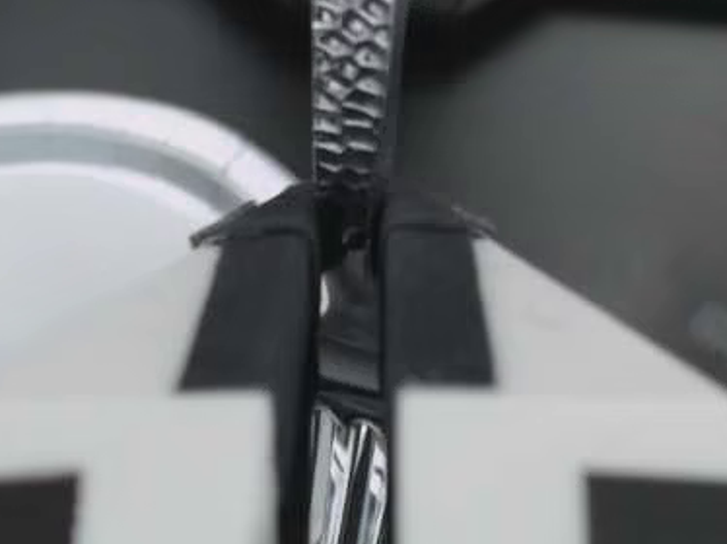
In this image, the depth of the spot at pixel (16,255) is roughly 50.4 centimetres.
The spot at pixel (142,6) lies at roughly 60.8 centimetres from the camera.
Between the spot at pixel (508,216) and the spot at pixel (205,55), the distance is 16.7 centimetres.
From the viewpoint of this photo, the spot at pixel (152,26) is 60.1 centimetres away.
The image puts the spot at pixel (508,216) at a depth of 55.3 centimetres.
